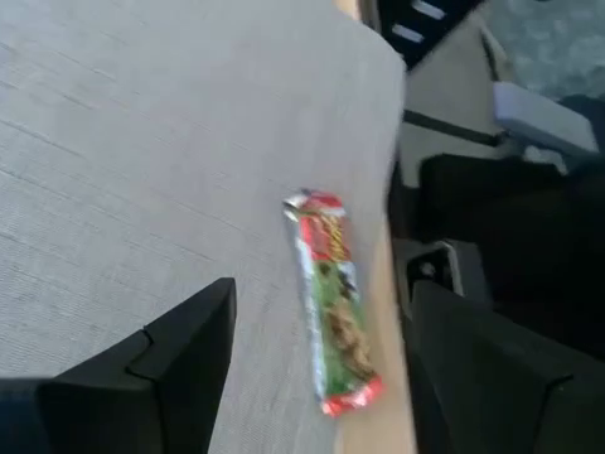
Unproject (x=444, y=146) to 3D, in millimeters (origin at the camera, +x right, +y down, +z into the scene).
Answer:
(558, -316, 1623)

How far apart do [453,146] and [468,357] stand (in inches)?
67.11

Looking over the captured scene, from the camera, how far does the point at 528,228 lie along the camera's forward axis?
1.998 ft

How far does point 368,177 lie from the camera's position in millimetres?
316

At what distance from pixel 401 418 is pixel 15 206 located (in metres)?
0.247

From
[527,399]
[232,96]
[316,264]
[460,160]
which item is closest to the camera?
[527,399]

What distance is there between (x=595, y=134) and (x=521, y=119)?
0.229 meters

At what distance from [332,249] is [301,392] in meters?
0.087

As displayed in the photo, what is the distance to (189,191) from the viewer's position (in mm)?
242

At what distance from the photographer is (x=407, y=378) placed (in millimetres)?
266

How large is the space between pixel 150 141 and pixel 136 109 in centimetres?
2.3

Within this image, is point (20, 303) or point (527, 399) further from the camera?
point (20, 303)

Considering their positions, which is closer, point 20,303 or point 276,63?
point 20,303

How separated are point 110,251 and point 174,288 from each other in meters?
0.038

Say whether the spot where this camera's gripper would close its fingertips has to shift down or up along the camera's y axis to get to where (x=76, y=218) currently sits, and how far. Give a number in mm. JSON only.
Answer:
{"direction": "up", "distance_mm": 24}

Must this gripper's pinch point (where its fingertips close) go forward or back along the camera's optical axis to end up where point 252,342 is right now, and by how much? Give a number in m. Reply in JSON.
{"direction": "forward", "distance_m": 0.118}

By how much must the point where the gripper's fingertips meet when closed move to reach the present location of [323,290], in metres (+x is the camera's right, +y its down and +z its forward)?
(0.004, 0.018, 0.134)

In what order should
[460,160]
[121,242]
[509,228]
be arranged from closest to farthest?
1. [121,242]
2. [509,228]
3. [460,160]

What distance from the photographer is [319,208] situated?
0.267 metres

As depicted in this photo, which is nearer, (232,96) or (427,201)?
(232,96)

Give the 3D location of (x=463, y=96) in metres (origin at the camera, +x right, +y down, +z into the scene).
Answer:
(0.711, -0.578, 1.822)

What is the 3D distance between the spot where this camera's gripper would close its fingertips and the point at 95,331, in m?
0.140

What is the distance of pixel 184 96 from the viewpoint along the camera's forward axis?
26.6cm

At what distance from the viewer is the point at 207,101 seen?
0.892 feet

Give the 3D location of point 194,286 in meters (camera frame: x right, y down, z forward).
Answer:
(-0.059, 0.033, 0.223)

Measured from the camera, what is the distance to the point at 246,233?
0.250 metres

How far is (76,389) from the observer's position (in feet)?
0.125
